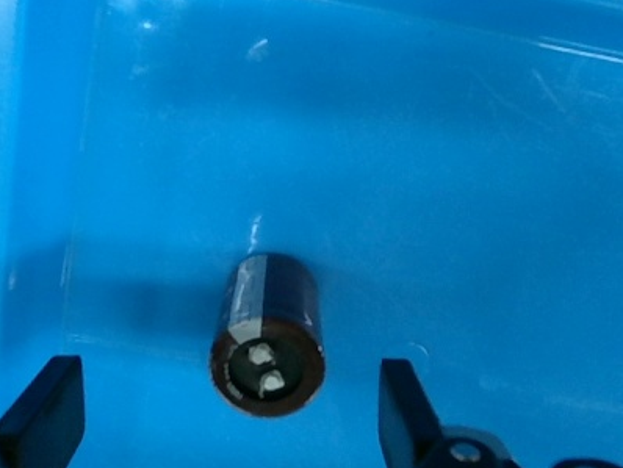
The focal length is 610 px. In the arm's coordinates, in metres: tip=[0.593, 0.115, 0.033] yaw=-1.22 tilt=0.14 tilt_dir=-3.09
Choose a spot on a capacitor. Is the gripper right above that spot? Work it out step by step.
Capacitor: pixel (268, 360)
Where the gripper would land: (229, 402)
Offset right in the image ≈ 0.011 m
Offset up in the image ≈ 0.016 m
Image right, in the arm's axes = (cos(yaw), sin(yaw)) = (cos(-1.22), sin(-1.22)) = (0.344, -0.939)
Image up, in the arm's axes = (-sin(yaw), cos(yaw)) = (0.939, 0.344)
Move = offset right × image right + offset up × image up = 0.011 × (0.344, -0.939) + 0.016 × (0.939, 0.344) = (0.019, -0.005) m
Target = tip + move = (0.593, 0.115) + (0.019, -0.005) = (0.612, 0.110) m
Distance to move = √(0.019² + (-0.005)²) = 0.01965 m
Lined up (within 0.02 m)? 0.01965 < 0.02, so yes
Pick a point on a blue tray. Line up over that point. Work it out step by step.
Blue tray: pixel (493, 122)
Where the gripper would land: (229, 402)
Offset right in the image ≈ 0.077 m
Offset up in the image ≈ 0.071 m
Image right, in the arm's axes = (cos(yaw), sin(yaw)) = (cos(-1.22), sin(-1.22)) = (0.344, -0.939)
Image up, in the arm's axes = (-sin(yaw), cos(yaw)) = (0.939, 0.344)
Move = offset right × image right + offset up × image up = 0.077 × (0.344, -0.939) + 0.071 × (0.939, 0.344) = (0.093, -0.048) m
Target = tip + move = (0.593, 0.115) + (0.093, -0.048) = (0.686, 0.067) m
Distance to move = √(0.093² + (-0.048)²) = 0.105 m
Lined up to begin with (within 0.02 m)? 0.105 ≥ 0.02, so no
